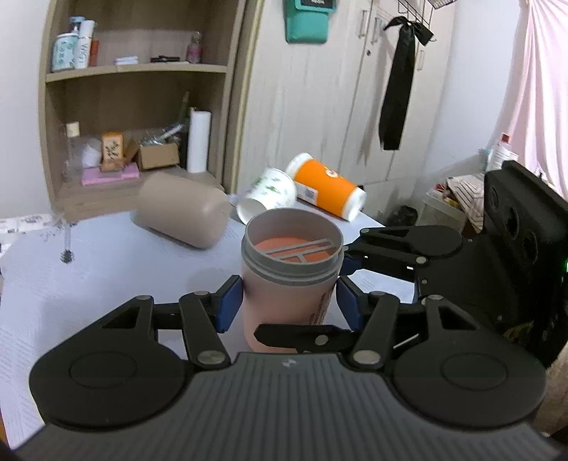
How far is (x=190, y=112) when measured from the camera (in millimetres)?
675

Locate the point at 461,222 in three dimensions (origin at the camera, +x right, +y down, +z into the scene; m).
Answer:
(0.708, 0.010, 0.914)

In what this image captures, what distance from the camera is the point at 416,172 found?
1.347 metres

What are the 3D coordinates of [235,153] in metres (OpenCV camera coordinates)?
(-0.132, -0.172, 0.661)

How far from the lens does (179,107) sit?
2.596 feet

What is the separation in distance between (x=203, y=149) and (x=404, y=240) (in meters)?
0.663

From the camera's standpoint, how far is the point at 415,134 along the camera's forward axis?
114.6 centimetres

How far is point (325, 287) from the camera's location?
0.469ft

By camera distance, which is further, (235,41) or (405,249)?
(235,41)

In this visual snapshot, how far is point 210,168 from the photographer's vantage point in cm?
74.7

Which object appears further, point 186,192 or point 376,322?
point 186,192

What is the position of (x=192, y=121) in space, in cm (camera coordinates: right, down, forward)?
(-26.1, -27.0, 66.1)

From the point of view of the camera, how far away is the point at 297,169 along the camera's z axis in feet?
1.521

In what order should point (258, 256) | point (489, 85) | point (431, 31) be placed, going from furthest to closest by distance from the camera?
1. point (489, 85)
2. point (431, 31)
3. point (258, 256)

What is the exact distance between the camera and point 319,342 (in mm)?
129

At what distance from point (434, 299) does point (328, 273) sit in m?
0.060

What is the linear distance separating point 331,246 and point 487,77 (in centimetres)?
148.3

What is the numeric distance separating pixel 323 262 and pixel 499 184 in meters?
0.116

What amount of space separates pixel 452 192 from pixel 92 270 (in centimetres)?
83.2

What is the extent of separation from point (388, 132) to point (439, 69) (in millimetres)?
678

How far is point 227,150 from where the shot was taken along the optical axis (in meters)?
0.687

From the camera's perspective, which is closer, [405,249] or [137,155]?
[405,249]

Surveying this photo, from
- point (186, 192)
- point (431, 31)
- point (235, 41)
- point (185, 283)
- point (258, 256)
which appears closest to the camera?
point (258, 256)
